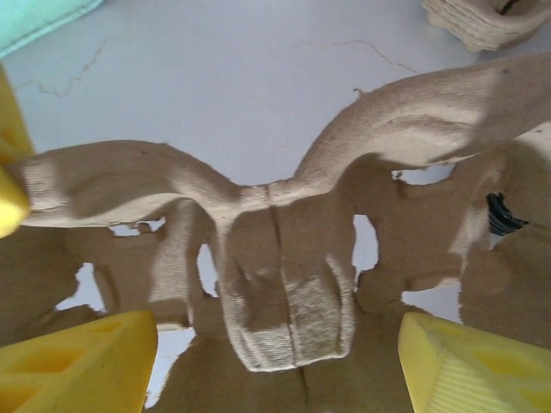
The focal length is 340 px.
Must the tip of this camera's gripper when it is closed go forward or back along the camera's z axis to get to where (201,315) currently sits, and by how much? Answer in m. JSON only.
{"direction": "forward", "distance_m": 0.034}

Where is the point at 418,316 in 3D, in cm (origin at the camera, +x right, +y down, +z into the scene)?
(3.7, 2.8, 8.5)

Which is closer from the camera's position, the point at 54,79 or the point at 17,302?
the point at 17,302

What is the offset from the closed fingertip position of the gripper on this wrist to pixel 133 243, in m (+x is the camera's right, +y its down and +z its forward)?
(-0.054, -0.020, 0.032)

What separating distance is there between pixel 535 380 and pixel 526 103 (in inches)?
2.30

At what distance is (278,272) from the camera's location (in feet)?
0.296

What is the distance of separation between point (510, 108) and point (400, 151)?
26 millimetres

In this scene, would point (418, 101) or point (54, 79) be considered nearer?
point (418, 101)

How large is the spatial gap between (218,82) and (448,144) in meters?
0.301

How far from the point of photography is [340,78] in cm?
32.8

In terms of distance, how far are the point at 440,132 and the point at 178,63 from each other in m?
0.334

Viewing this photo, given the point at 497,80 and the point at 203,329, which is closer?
the point at 497,80

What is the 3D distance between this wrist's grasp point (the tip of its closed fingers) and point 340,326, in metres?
0.017

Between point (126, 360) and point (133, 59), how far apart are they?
36.5 centimetres

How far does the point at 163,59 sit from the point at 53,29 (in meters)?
0.139

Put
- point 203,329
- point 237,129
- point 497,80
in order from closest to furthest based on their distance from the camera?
point 497,80 → point 203,329 → point 237,129

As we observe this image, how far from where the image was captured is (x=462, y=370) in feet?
0.210

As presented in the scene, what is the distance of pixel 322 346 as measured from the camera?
0.096 metres

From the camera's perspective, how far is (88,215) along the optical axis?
0.296ft

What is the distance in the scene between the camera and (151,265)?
0.417 ft

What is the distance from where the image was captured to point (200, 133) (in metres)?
0.343

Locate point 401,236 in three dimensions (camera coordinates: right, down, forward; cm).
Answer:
(4.5, 1.0, 11.9)

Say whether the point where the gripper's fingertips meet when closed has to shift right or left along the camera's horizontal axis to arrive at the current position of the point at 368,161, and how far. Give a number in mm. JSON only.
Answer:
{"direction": "right", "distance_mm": 26}

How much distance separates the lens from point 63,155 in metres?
0.080

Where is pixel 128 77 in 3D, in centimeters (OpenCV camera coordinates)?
(-15.6, -13.9, 36.2)

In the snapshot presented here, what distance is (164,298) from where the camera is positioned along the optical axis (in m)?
0.129

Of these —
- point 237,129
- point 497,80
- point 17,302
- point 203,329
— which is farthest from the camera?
point 237,129
